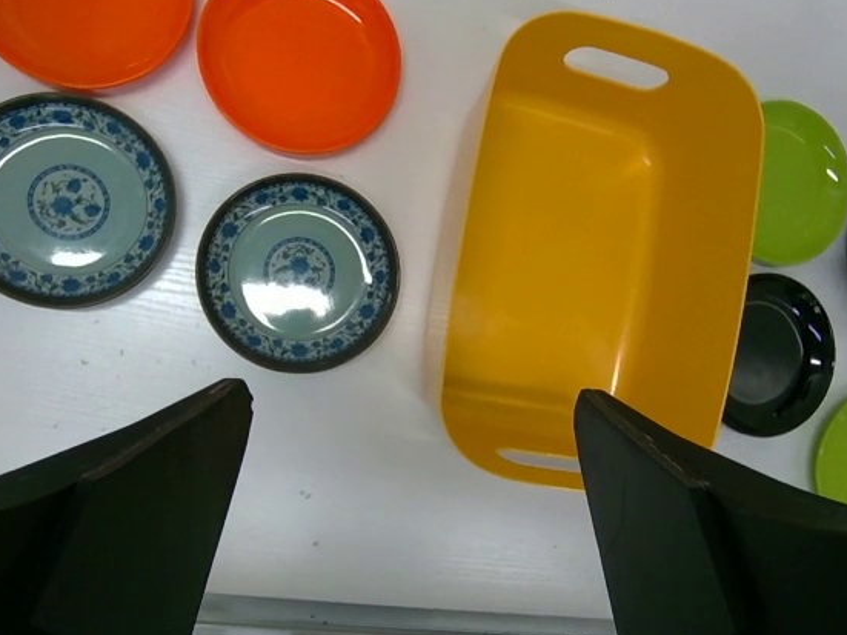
Q: lateral offset of the blue-patterned plate seen at (56, 185) from the end effector's fingertips. Left: 10.5 inches
distance from fingertips to the orange plate seen at (298, 45)? About 15.9 inches
How far forward of the tool tip is the blue-patterned plate seen at (56, 185), along the tool axis? About 10.5 inches
